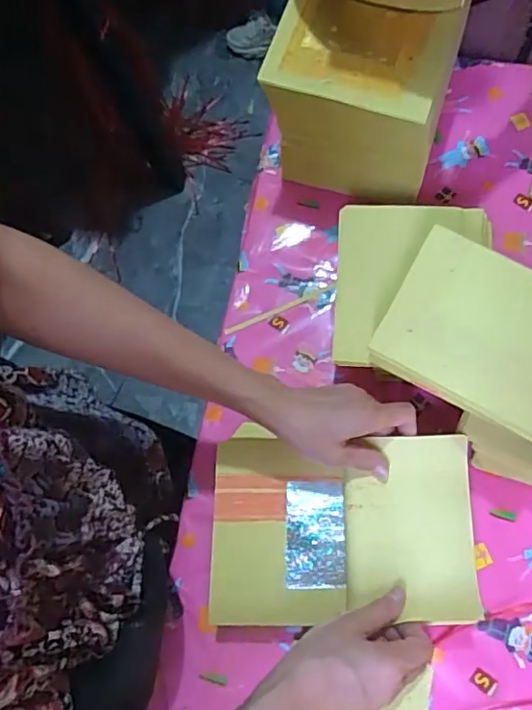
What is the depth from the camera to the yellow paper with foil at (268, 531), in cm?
51.1
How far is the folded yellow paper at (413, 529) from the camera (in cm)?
49.6
